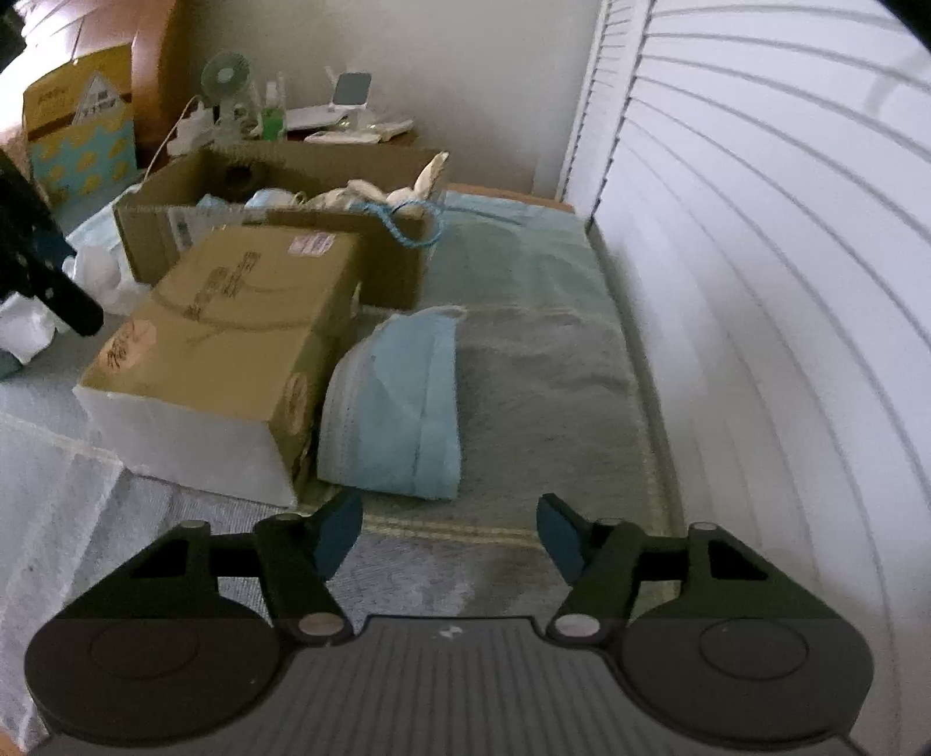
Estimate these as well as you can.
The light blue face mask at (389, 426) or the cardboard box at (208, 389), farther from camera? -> That would be the light blue face mask.
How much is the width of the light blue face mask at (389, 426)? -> About 5.5 cm, judging by the image.
